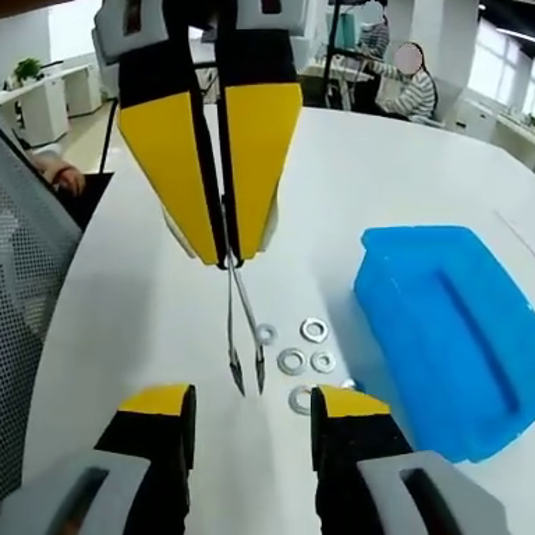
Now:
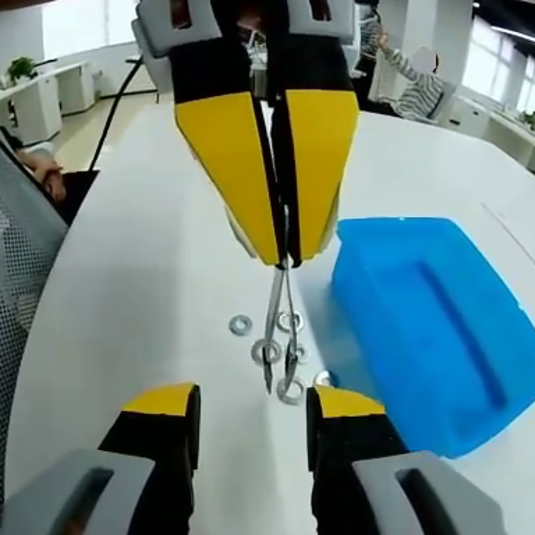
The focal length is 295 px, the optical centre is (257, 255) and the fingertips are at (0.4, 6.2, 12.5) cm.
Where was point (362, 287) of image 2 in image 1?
[385, 296]
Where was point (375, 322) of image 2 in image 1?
[401, 331]
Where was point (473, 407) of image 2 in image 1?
[490, 413]
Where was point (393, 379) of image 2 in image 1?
[416, 387]
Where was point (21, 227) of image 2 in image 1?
[31, 228]
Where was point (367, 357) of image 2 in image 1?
[390, 365]
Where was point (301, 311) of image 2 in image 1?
[324, 319]
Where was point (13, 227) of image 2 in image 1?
[22, 228]
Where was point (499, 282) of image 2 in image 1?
[515, 289]
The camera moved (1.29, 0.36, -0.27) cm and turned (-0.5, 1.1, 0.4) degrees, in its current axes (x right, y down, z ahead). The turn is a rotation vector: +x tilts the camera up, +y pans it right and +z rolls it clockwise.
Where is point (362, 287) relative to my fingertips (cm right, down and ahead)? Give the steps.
Same point in image 1: (385, 296)
Lens distortion: too large to triangulate
Depth ≈ 17.5 cm
Right of the camera ≈ 6.6 cm
Down from the camera ≈ 2.0 cm
Offset = (right, down, depth) - fingertips = (6.6, 2.0, 17.5) - (0.4, 6.2, 12.5) = (6.2, -4.2, 5.0) cm
Would closing now pinch that exact spot? no
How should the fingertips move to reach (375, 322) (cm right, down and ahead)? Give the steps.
Same point in image 1: (401, 331)
Lens distortion: too large to triangulate
Depth ≈ 16.3 cm
Right of the camera ≈ 7.1 cm
Down from the camera ≈ 4.0 cm
Offset = (right, down, depth) - fingertips = (7.1, 4.0, 16.3) - (0.4, 6.2, 12.5) = (6.7, -2.2, 3.8) cm
Would closing now pinch that exact spot? no
